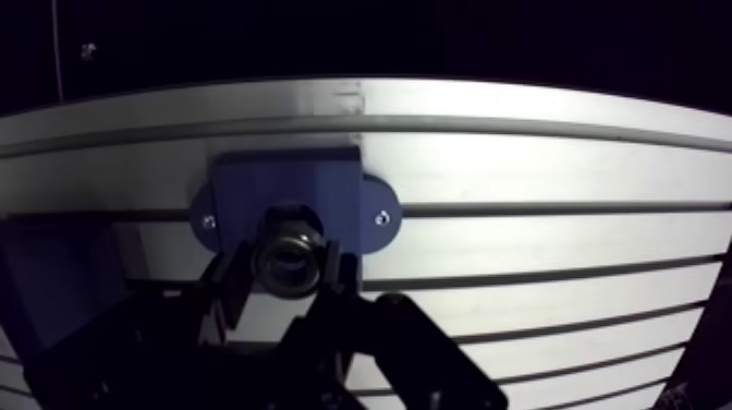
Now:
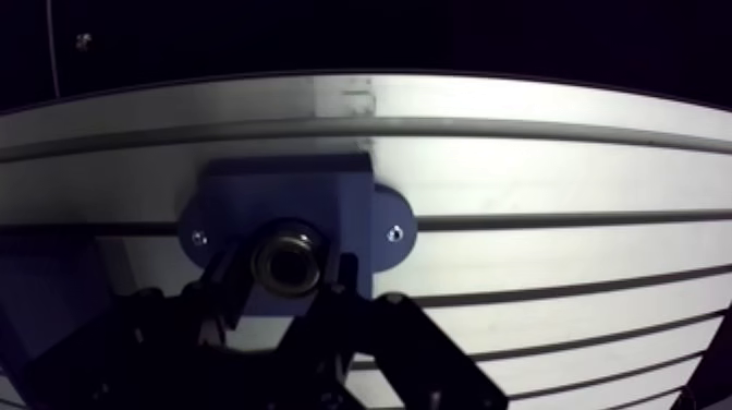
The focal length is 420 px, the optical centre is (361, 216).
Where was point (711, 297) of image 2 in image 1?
[688, 287]
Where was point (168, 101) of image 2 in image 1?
[183, 101]
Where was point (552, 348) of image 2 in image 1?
[534, 333]
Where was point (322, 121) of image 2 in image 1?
[317, 119]
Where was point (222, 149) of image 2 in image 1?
[230, 143]
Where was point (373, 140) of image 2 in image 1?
[362, 135]
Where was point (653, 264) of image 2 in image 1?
[627, 253]
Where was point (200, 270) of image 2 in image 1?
[210, 255]
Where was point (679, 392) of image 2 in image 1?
[664, 383]
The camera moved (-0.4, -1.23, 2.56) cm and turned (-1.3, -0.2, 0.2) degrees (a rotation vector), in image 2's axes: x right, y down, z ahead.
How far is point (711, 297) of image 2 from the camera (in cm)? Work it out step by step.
Same point in image 1: (688, 287)
Lens distortion: too large to triangulate
Estimated depth ≈ 25.3 cm
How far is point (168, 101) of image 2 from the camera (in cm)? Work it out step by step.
Same point in image 1: (183, 101)
Lens distortion: too large to triangulate
Estimated depth ≈ 17.5 cm
